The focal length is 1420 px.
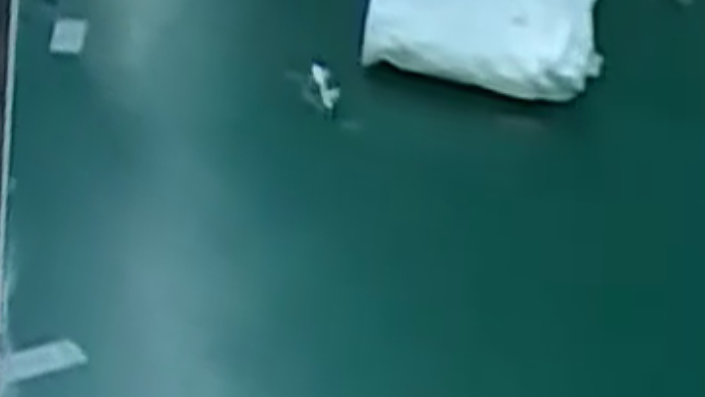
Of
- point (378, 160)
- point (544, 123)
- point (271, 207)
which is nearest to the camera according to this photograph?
point (544, 123)

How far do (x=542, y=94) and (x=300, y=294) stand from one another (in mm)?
216

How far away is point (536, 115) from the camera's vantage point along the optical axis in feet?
1.779

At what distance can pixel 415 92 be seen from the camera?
549mm

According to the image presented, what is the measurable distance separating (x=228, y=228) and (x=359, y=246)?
70 mm

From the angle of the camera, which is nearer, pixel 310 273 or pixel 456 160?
pixel 456 160

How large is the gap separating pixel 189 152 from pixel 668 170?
224 mm

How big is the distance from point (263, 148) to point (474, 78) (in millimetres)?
134

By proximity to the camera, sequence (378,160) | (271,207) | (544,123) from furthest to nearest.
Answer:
(271,207), (378,160), (544,123)

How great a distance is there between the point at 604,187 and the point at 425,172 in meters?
0.076

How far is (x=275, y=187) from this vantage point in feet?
2.184

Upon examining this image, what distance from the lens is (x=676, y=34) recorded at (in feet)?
1.818

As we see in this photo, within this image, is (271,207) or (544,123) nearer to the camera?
(544,123)

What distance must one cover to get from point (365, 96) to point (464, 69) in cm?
4.6

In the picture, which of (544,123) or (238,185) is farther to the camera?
(238,185)

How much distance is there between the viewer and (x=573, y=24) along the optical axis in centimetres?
55.7

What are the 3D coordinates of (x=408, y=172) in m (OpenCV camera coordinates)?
(0.023, -0.011, 0.591)

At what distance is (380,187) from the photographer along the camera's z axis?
2.030 ft

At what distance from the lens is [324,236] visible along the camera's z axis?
2.231ft

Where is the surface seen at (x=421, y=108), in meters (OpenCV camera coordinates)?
(0.027, -0.035, 0.553)

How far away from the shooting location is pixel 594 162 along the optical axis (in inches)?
22.82

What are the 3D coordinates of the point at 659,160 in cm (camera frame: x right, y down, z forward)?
(13.0, -1.6, 60.0)

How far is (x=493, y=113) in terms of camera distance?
0.525 meters
